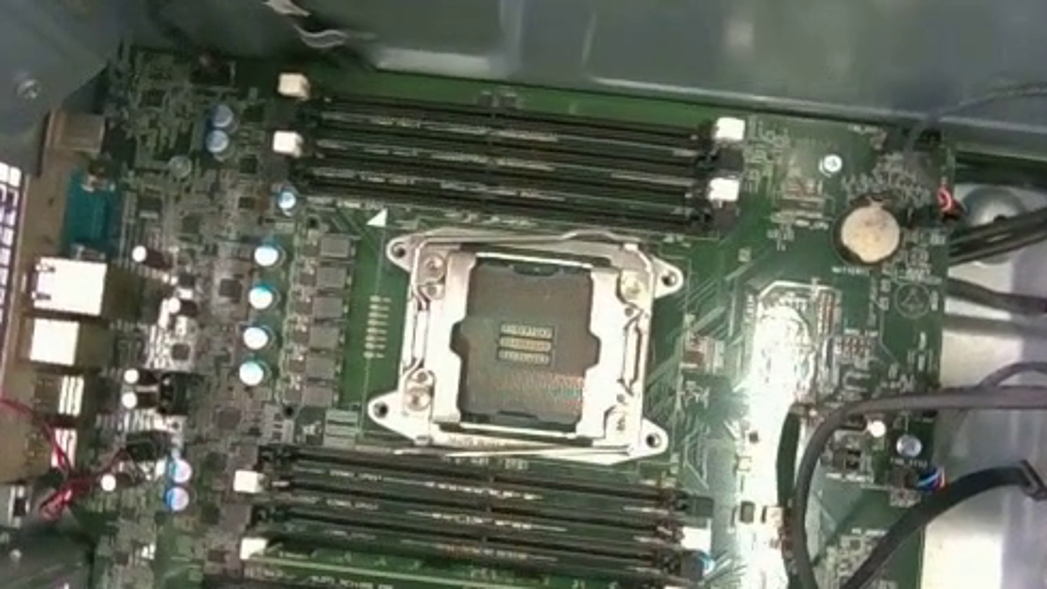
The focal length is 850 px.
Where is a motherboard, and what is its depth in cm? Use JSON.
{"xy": [448, 369], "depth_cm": 28.8}
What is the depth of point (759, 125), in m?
0.297
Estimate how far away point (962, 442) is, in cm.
29.4
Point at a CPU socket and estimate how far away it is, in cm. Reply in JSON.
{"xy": [525, 326], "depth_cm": 29.3}
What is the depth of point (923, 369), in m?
0.292
